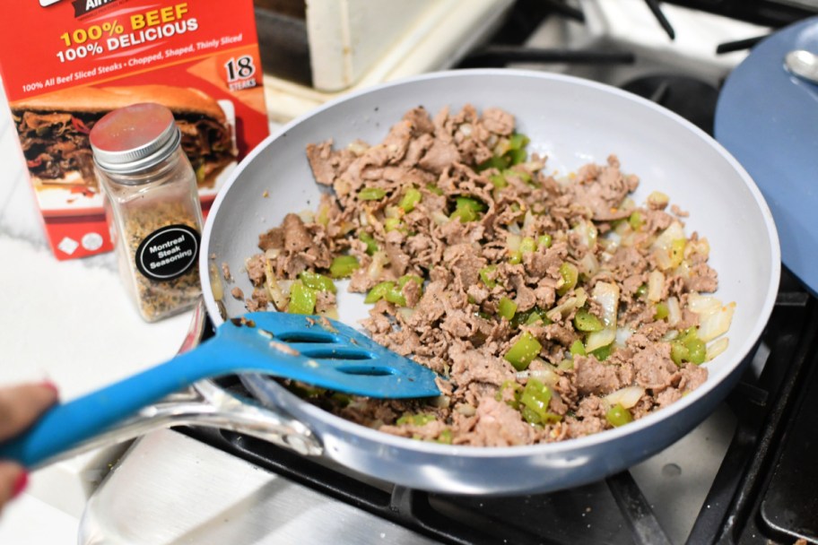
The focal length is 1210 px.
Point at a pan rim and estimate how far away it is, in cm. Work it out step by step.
Location: (558, 445)
Endpoints: (204, 261), (773, 297)
Size in pixels = √((773 - 204)² + (297 - 261)²) = 570 px
Physical size ≈ 24.5 cm
Distance = focal length × physical size / size in pixels = 1210 × 24.5 / 570 = 52.0 cm
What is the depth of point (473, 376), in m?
0.58
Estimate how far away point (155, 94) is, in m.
0.65
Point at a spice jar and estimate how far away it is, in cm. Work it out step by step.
Location: (150, 207)
Endpoints: (132, 105), (169, 315)
Size in pixels = √((169 - 132)² + (315 - 105)²) = 213 px
Physical size ≈ 10.9 cm
Distance = focal length × physical size / size in pixels = 1210 × 10.9 / 213 = 61.9 cm
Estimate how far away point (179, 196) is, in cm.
62.5
